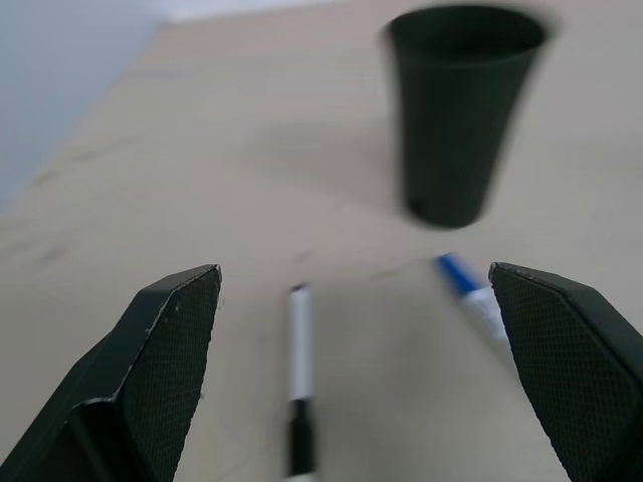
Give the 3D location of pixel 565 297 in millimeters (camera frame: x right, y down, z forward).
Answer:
(46, 10, 73)

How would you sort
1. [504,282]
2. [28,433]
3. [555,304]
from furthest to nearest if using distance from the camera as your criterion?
[504,282] → [555,304] → [28,433]

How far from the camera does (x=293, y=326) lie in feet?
0.703

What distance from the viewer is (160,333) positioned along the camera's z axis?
0.221ft

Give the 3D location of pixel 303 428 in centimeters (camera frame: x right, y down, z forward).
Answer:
(-0.8, 8.1, 17.0)

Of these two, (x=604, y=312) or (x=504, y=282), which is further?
(x=504, y=282)

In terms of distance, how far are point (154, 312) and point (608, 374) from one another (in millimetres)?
76

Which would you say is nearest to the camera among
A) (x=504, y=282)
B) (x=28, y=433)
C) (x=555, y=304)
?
(x=28, y=433)

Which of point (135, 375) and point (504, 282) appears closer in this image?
point (135, 375)

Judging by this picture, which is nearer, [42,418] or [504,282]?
[42,418]

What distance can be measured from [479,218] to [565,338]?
0.202 m

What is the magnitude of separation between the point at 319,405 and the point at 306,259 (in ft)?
0.309

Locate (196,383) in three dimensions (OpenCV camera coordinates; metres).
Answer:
(-0.027, 0.030, 0.084)

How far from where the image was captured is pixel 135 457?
0.198 feet

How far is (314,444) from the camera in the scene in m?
0.169

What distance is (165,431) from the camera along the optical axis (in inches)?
2.67

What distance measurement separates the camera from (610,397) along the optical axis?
0.201 ft

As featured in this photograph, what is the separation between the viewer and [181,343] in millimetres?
76

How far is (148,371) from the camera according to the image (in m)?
0.063

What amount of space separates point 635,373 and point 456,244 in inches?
7.68

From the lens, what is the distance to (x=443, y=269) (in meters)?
0.225
